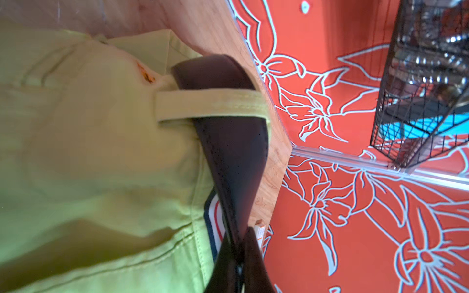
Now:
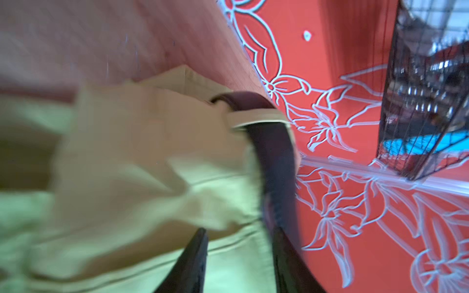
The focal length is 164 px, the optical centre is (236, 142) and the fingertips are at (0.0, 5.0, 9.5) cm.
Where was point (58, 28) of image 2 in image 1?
out of view
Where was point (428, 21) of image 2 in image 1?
out of view
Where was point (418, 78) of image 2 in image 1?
[430, 43]
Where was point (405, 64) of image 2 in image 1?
[416, 27]
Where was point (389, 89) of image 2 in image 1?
[395, 59]
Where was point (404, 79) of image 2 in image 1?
[414, 45]
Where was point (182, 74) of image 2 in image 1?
[166, 41]
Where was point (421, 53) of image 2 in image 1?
[440, 5]
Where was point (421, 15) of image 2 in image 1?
out of view
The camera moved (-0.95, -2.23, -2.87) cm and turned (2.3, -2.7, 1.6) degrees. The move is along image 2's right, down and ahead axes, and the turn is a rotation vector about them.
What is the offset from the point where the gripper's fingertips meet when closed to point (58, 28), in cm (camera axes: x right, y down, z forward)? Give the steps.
Same point in image 1: out of view, so can't triangulate
Depth ≈ 16.7 cm
Right of the camera ≈ -18.1 cm
Down from the camera ≈ -10.8 cm
From the fingertips = (right, down, depth) - fingertips = (-18.1, -10.8, 16.7) - (0.0, 5.0, 9.5) = (-18.1, -15.8, 7.2) cm
If I closed now, would that point be between the fingertips? no
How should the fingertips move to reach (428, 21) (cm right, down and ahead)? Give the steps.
Same point in image 1: out of view, so can't triangulate
Depth ≈ 14.1 cm
Right of the camera ≈ 16.6 cm
Down from the camera ≈ -9.7 cm
From the fingertips = (right, down, depth) - fingertips = (16.6, -9.7, 14.1) - (0.0, 5.0, 9.5) = (16.6, -14.7, 4.6) cm
If I closed now, would that point be between the fingertips? no
